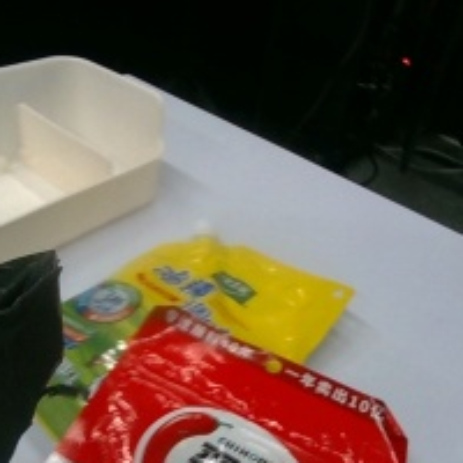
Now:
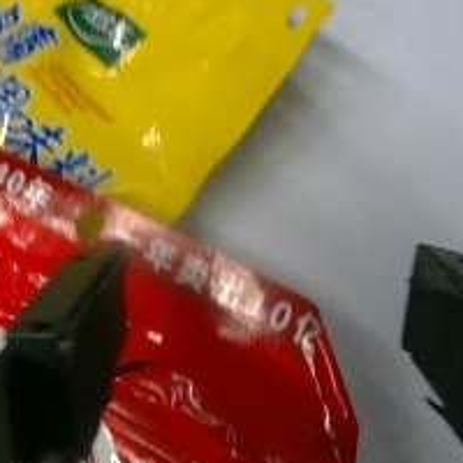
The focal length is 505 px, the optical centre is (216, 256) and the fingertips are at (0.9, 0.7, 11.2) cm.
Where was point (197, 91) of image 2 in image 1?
[290, 321]
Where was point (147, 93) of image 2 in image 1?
[263, 319]
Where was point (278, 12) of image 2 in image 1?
[326, 291]
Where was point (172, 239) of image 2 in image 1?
[313, 373]
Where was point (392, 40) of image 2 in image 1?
[370, 311]
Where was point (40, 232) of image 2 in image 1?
[248, 368]
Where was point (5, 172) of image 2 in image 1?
[227, 342]
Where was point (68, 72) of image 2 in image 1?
[224, 305]
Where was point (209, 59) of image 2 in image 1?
[293, 308]
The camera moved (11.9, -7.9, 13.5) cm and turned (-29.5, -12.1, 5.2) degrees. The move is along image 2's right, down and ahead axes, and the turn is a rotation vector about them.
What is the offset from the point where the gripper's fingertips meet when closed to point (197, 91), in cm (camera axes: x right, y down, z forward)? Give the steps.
In image 1: (290, 321)
Lens distortion: small
With the camera's turn undone = (290, 321) rotated by (29.5, 12.1, -5.2) degrees = (410, 31)
Disparity in x = 410 - 197 = 213 px
Pixels from centre = 410 - 216 = 194 px
Depth = (focal length * move right - pixels from centre * move ahead) / disparity = (505 * 11.9 - 194 * 13.5) / 213 = (6009.5 - 2619) / 213 = 3390.5 / 213 = 15.9 cm
Right of the camera = (x - centre x) * depth / focal length = (197 - 216) * 15.9 / 505 = -0.6 cm
Down from the camera = (y - centre y) * depth / focal length = (91 - 256) * 15.9 / 505 = -5.2 cm
Offset = (right, down, depth) - fingertips = (-0.6, -5.2, 15.9) - (0.9, 0.7, 11.2) = (-1.5, -5.9, 4.7) cm
Between the fingers? no
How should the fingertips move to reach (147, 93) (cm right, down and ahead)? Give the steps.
In image 1: (263, 319)
Lens distortion: small
With the camera's turn undone = (263, 319) rotated by (29.5, 12.1, -5.2) degrees = (378, 33)
Disparity in x = 378 - 147 = 231 px
Pixels from centre = 378 - 216 = 162 px
Depth = (focal length * move right - pixels from centre * move ahead) / disparity = (505 * 11.9 - 162 * 13.5) / 231 = (6009.5 - 2187) / 231 = 3822.5 / 231 = 16.5 cm
Right of the camera = (x - centre x) * depth / focal length = (147 - 216) * 16.5 / 505 = -2.3 cm
Down from the camera = (y - centre y) * depth / focal length = (93 - 256) * 16.5 / 505 = -5.3 cm
Offset = (right, down, depth) - fingertips = (-2.3, -5.3, 16.5) - (0.9, 0.7, 11.2) = (-3.2, -6.0, 5.3) cm
Between the fingers? no
